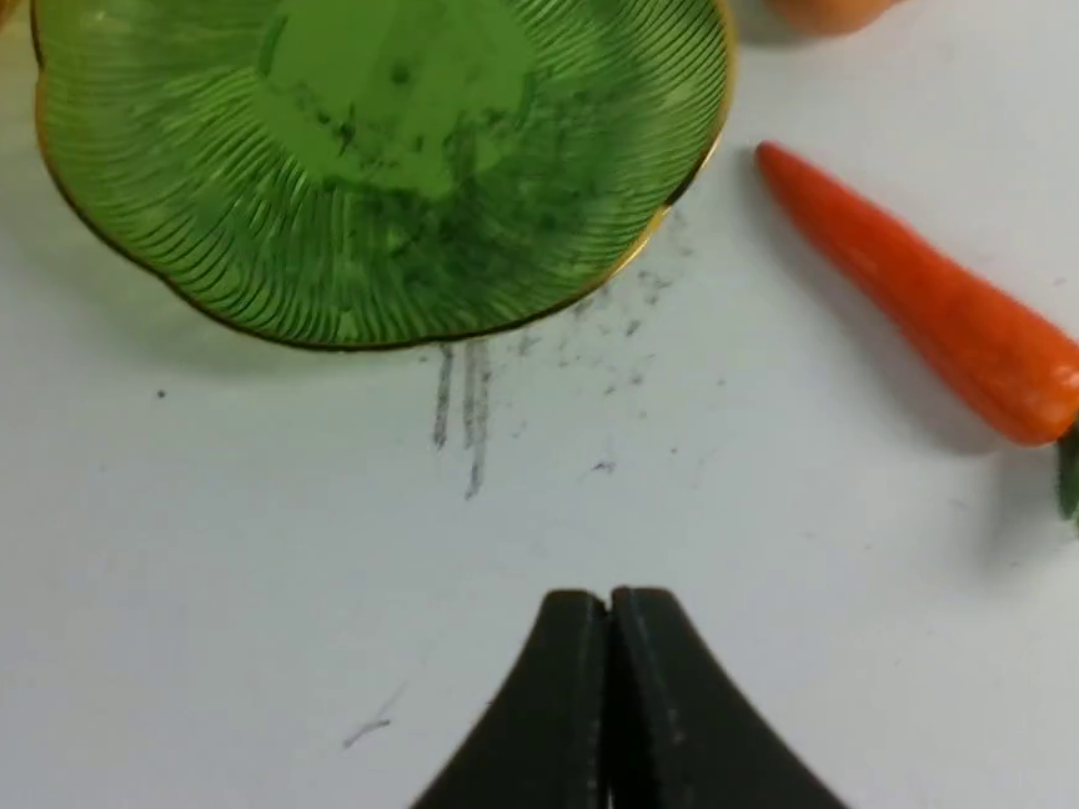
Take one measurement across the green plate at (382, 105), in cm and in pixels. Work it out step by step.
Actual span ~ 23.3 cm
Edges: (39, 129), (719, 129)
Span in pixels = 719 - 39 = 680 px
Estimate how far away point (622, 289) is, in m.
0.41
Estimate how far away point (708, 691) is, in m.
0.09
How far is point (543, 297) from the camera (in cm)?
38.3
